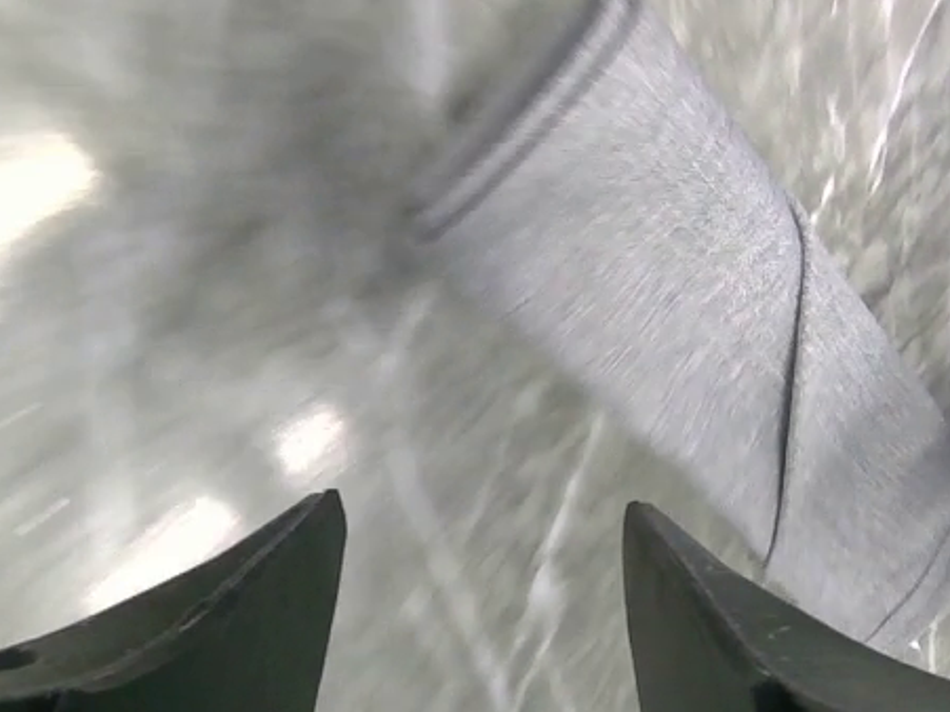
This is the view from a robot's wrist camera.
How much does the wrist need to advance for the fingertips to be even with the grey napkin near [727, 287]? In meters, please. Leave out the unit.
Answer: 0.104
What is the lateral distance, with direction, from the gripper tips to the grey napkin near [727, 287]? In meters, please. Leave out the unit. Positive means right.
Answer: 0.068
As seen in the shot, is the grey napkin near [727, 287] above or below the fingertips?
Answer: above
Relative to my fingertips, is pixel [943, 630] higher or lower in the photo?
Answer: lower
